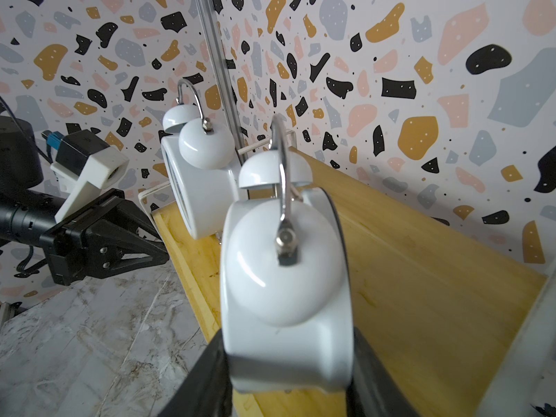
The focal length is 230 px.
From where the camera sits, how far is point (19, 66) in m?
0.50

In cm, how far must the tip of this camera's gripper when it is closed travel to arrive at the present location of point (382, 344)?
7.2

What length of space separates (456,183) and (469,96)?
0.354ft

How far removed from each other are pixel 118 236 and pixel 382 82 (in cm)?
39.3

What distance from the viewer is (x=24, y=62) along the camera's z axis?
1.648 ft

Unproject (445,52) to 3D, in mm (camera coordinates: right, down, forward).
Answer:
(199, -172, 266)

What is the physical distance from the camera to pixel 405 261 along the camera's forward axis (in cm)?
17.2

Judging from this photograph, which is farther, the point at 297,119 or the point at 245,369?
the point at 297,119

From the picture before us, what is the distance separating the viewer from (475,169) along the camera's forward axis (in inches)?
11.45

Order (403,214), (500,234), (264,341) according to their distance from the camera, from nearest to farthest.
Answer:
(264,341), (403,214), (500,234)

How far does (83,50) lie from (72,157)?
0.48m

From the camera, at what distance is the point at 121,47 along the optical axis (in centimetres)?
56.9

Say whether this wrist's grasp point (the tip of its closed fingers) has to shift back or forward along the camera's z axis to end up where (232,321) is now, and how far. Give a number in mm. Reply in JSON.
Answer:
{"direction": "back", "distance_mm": 25}

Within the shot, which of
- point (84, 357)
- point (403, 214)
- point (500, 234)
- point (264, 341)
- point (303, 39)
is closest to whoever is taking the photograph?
point (264, 341)

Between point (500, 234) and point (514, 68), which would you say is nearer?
point (514, 68)

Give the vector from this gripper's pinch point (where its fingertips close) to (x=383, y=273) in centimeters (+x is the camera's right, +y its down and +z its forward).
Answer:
(7.2, -0.6, 7.2)

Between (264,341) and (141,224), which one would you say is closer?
(264,341)

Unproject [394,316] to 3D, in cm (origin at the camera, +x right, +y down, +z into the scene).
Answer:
(7.4, 6.3, 14.5)

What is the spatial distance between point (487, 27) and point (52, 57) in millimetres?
764

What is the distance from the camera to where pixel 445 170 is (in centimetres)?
32.2

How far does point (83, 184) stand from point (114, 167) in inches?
1.39

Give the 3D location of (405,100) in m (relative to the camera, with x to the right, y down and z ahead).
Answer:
(0.185, -0.144, 0.326)

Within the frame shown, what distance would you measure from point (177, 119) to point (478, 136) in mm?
336

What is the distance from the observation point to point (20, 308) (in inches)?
26.15

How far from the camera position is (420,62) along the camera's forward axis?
0.29 metres

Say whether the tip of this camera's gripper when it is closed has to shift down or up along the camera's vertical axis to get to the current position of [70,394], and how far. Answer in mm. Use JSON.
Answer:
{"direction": "down", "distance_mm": 275}

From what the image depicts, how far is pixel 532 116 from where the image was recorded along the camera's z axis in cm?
22.8
